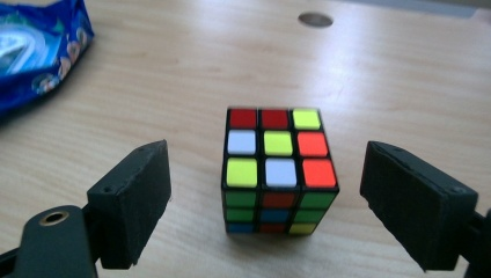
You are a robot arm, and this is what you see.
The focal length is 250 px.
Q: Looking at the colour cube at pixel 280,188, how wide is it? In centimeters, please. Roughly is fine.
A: I'd put it at 5 cm.
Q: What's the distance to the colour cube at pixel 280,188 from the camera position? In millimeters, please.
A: Roughly 117 mm from the viewpoint.
